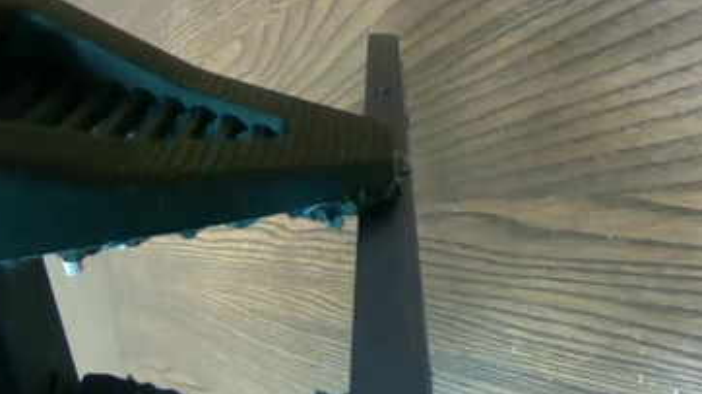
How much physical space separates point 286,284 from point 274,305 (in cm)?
2.8

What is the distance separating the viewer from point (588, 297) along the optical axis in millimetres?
230

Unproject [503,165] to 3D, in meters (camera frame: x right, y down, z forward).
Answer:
(0.063, -0.013, 0.257)

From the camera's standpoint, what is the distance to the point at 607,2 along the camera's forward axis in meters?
0.209

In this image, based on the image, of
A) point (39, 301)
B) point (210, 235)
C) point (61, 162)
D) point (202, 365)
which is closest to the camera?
point (61, 162)

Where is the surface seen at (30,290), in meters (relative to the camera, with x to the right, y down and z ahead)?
(-0.066, 0.019, 0.135)

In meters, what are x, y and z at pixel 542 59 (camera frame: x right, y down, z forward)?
(0.073, -0.052, 0.235)

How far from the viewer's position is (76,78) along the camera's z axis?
0.329ft

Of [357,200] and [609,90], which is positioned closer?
[357,200]

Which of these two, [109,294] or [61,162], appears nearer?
[61,162]

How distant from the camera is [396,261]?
86 mm

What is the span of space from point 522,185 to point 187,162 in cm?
19.6

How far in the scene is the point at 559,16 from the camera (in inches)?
8.89

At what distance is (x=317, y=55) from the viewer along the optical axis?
36.3 cm

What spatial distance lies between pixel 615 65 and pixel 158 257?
54.8cm

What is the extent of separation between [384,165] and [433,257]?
221 mm

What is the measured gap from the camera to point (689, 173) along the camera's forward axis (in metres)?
0.192

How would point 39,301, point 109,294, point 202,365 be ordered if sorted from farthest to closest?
point 109,294 > point 202,365 > point 39,301

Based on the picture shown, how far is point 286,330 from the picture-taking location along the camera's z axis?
0.440m

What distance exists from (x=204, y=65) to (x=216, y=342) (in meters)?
0.235

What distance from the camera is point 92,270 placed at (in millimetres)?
848

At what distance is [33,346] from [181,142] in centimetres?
8.5

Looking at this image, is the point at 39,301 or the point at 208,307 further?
the point at 208,307
